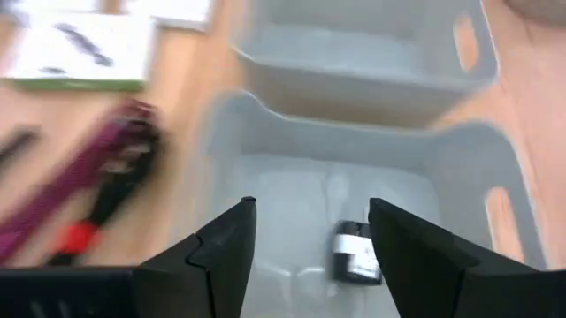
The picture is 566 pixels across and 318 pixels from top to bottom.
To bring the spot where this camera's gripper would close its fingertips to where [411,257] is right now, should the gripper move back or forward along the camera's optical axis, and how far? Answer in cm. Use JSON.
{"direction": "back", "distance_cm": 3.5}

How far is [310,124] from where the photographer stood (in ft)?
0.669

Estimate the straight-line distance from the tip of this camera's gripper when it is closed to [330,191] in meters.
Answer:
0.134

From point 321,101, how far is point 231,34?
0.150m

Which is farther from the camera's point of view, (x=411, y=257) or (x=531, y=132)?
(x=531, y=132)

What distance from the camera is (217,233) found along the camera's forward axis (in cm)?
7.5

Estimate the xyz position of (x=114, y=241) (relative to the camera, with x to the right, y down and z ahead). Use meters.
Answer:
(-0.127, 0.061, 0.211)

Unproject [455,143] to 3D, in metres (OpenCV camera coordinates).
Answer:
(0.124, -0.012, 0.207)

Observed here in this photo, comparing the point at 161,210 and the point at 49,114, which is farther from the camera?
the point at 49,114

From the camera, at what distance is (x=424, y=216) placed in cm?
23.6

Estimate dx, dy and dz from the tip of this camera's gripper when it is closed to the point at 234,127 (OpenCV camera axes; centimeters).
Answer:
(-4.5, -4.1, 8.8)

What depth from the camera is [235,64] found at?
0.291 m

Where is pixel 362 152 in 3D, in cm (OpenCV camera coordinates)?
(6.3, -0.6, 23.4)

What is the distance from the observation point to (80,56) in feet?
0.860

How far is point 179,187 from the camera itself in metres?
0.232

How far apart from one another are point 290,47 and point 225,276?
0.905 feet

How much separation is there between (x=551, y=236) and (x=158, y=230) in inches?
12.63

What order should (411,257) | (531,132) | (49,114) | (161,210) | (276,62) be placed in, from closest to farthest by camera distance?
(411,257)
(276,62)
(161,210)
(49,114)
(531,132)

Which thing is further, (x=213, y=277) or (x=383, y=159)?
(x=383, y=159)

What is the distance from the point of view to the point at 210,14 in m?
0.304

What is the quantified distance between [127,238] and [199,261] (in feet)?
0.608

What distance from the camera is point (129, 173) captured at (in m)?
0.213

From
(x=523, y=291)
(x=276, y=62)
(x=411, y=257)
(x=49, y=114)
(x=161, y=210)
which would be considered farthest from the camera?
(x=49, y=114)

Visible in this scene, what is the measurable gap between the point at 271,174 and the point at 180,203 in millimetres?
76

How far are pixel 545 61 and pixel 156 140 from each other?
0.425 metres

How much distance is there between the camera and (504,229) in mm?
238

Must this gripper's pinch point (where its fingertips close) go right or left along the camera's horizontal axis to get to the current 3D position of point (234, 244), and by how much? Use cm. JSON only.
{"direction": "left", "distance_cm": 2.4}
